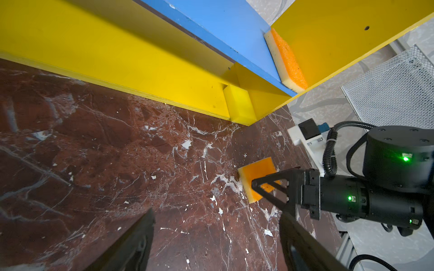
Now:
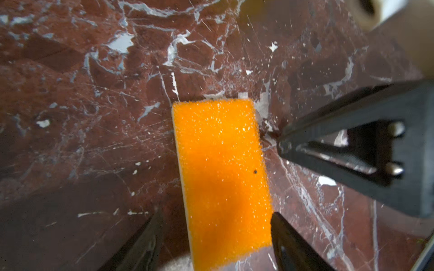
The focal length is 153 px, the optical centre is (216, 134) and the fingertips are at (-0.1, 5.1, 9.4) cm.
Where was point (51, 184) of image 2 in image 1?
[152, 209]
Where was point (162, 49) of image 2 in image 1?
[201, 149]
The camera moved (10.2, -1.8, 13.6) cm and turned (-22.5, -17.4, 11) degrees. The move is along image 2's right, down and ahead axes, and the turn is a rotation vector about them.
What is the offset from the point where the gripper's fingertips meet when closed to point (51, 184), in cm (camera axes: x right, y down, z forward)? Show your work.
In image 1: (152, 209)
Lens distortion: small
Corrected for the turn = (152, 209) rotated by (22.5, 17.4, -11) degrees = (213, 146)
Shift in x = 213 - 51 = 162 px
Pixels from centre = 213 - 216 = -3 px
Depth = (focal length * move right - pixels from centre * move ahead) / shift = (153 * 10.2 - (-3) * 13.6) / 162 = (1560.6 - (-40.8)) / 162 = 1601.4 / 162 = 9.9 cm
Right of the camera ~ -10.7 cm
Down from the camera ~ 3.0 cm
From the fingertips = (right, down, depth) - fingertips = (-10.7, 3.0, 9.9) - (-0.1, 5.1, 9.4) = (-10.6, -2.1, 0.5) cm
Would the fingertips close on that exact spot? no
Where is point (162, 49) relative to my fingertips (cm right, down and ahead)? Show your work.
In image 1: (201, 149)
Lens distortion: small
Corrected for the turn = (201, 149) rotated by (22.5, 17.4, -11) degrees = (246, 85)
Shift in x = 246 - 162 = 84 px
Pixels from centre = 246 - 216 = 30 px
Depth = (focal length * move right - pixels from centre * move ahead) / shift = (153 * 10.2 - 30 * 13.6) / 84 = (1560.6 - 408) / 84 = 1152.6 / 84 = 13.7 cm
Right of the camera ~ -4.8 cm
Down from the camera ~ -7.2 cm
From the fingertips = (right, down, depth) - fingertips = (-4.8, -7.2, 13.7) - (-0.1, 5.1, 9.4) = (-4.7, -12.3, 4.3) cm
Would the fingertips close on that exact spot? no
